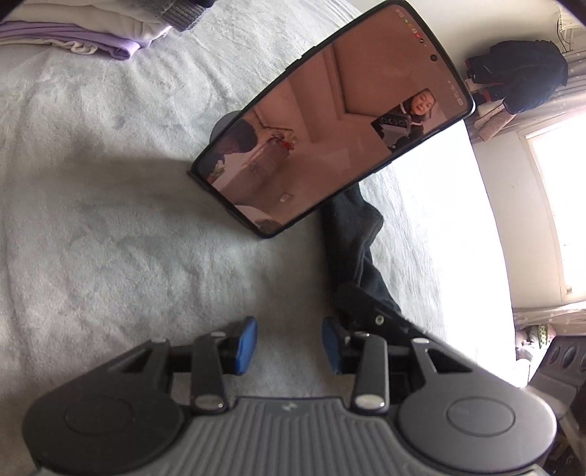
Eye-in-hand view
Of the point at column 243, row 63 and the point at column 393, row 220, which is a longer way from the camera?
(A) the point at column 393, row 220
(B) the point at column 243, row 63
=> A
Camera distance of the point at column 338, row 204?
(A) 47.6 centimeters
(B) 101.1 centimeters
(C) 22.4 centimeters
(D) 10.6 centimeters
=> C
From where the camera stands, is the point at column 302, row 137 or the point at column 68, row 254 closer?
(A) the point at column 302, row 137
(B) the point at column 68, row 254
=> B
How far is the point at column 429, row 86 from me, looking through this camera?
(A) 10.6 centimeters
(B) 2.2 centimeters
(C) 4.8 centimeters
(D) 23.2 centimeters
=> A
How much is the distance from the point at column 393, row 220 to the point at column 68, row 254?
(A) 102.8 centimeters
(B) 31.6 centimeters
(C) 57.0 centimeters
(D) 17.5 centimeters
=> B
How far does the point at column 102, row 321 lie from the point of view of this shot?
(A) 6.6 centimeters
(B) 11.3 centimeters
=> B
